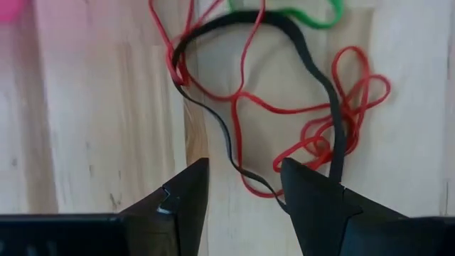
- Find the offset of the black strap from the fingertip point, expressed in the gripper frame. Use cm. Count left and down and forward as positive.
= +0.1, -7.2, +6.2
